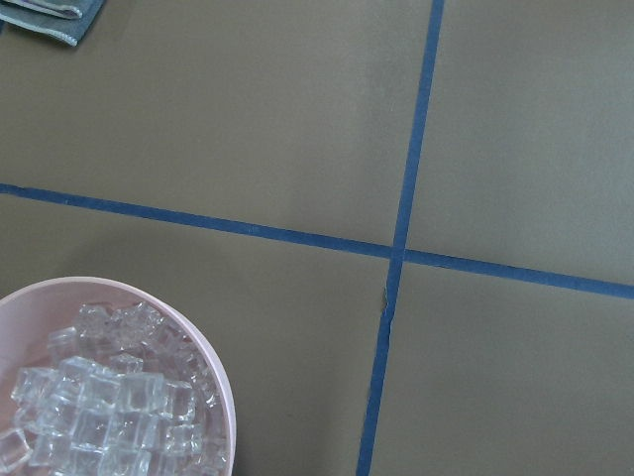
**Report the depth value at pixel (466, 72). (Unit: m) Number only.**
0.385

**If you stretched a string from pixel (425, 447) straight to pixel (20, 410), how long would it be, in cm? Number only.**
29.6

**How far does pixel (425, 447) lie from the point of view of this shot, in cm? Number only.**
34.6

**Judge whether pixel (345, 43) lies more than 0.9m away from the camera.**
No.

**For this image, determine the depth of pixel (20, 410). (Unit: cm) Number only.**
32.5

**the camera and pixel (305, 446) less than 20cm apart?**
No.

